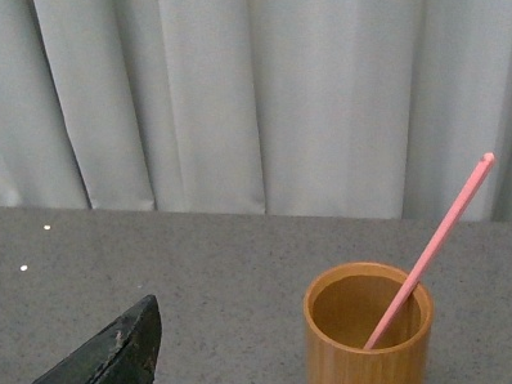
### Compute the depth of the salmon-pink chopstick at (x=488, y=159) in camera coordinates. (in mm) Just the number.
304

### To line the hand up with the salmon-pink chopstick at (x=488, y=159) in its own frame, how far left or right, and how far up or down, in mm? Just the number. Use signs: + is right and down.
[93, 65]

